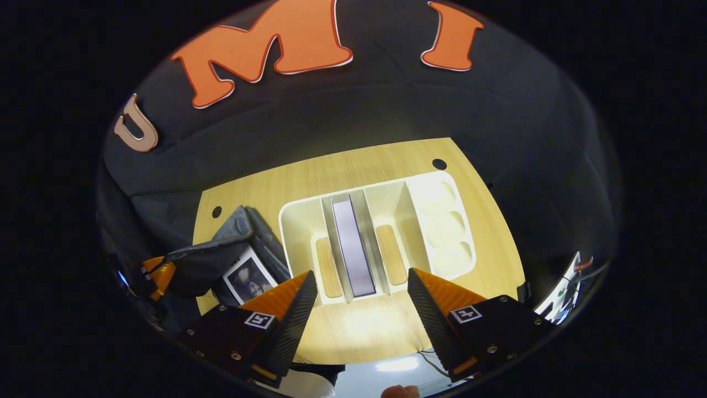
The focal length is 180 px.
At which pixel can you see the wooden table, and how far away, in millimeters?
(381,160), 596 millimeters

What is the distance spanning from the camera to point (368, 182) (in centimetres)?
54.8

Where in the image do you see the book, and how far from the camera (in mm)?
(353,246), 218 mm

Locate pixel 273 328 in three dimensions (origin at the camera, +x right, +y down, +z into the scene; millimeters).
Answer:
(-41, 72, 60)

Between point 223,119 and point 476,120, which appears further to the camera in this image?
point 476,120

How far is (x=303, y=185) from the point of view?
583 millimetres

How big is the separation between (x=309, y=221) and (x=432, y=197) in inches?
10.60

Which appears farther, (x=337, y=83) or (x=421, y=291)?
(x=337, y=83)

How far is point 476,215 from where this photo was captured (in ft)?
1.487

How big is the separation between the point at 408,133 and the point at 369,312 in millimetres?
634

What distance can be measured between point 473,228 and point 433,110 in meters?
0.423

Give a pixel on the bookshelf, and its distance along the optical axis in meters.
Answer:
(298, 232), 0.388 meters

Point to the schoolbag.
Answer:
(221,254)

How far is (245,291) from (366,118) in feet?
2.142

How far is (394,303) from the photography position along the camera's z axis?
35.2 centimetres

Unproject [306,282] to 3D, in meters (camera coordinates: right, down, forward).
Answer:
(-0.040, 0.074, 0.130)

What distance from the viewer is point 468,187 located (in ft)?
1.656

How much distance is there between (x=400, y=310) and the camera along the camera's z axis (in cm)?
34.0

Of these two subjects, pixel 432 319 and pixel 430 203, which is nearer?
pixel 432 319

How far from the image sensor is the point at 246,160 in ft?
1.755

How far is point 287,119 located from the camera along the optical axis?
0.401 metres
